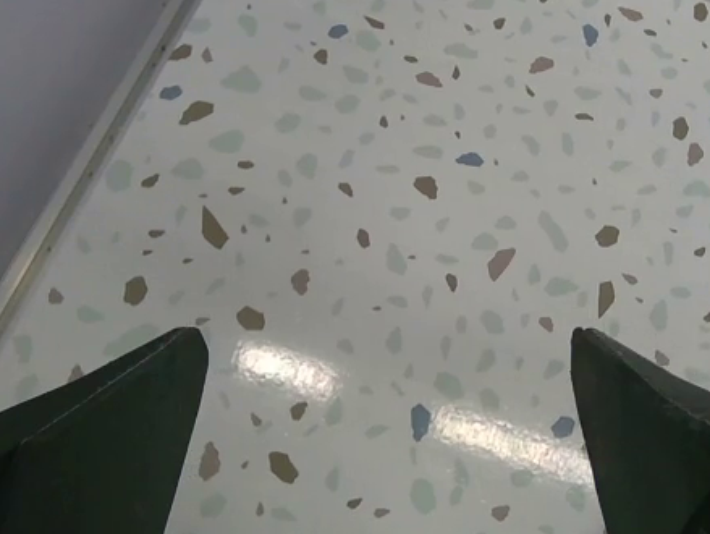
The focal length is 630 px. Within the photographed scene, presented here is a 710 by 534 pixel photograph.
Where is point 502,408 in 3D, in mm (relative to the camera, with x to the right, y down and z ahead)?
(91, 88, 388)

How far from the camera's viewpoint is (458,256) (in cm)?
42.0

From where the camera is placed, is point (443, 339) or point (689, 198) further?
point (689, 198)

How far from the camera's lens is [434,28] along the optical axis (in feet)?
1.57

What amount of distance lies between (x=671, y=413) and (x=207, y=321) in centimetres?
34.9

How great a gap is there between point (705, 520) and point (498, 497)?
0.31 m

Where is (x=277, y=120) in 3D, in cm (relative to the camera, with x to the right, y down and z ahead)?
(-5.5, -10.5, 45.4)

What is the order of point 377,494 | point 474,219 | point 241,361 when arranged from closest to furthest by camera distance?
point 377,494, point 241,361, point 474,219

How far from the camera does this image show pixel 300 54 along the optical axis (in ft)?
1.55

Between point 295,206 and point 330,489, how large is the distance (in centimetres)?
18.2

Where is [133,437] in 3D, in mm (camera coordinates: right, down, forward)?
(-38, 29, 115)

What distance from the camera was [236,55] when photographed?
0.47 meters

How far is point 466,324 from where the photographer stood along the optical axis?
0.41 meters

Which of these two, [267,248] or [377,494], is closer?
[377,494]

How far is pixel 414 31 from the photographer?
47.8cm

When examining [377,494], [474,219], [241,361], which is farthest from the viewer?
[474,219]

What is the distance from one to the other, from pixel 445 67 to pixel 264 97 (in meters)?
0.14

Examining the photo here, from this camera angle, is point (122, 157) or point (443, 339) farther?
point (122, 157)

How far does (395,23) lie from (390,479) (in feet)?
1.09

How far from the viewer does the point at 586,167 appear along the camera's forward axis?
1.444 ft

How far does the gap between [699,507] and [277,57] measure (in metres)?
0.45

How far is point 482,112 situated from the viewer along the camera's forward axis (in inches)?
17.93

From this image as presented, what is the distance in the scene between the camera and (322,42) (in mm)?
475
